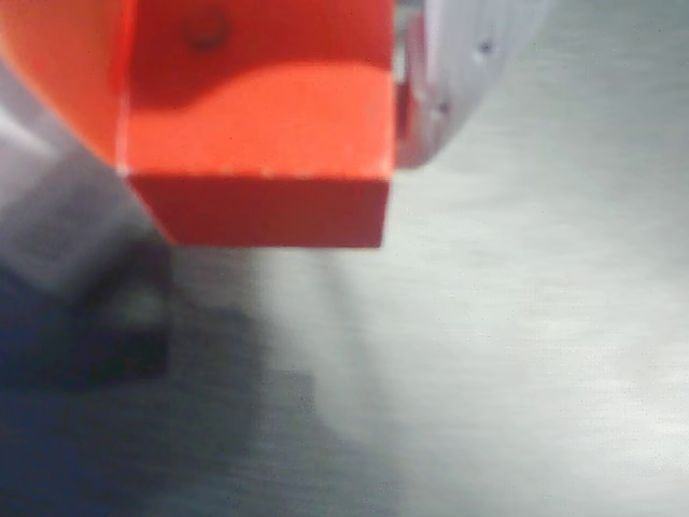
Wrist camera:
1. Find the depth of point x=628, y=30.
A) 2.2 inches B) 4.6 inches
B
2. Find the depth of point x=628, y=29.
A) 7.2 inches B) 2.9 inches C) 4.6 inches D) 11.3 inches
C
